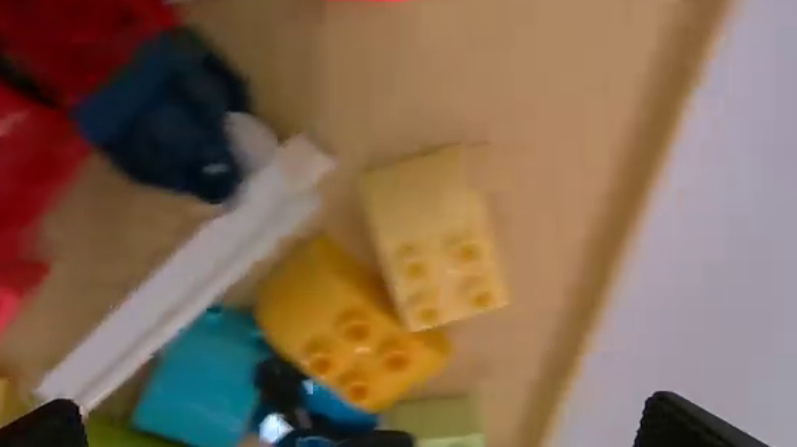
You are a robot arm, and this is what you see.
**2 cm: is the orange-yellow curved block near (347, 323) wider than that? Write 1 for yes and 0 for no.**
1

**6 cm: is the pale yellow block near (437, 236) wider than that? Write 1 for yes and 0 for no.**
0

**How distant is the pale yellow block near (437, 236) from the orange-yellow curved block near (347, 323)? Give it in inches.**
approximately 1.5 in

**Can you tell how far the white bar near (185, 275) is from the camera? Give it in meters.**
approximately 0.145 m

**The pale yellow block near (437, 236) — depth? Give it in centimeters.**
approximately 16.5 cm

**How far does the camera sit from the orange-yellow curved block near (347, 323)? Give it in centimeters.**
approximately 17.4 cm

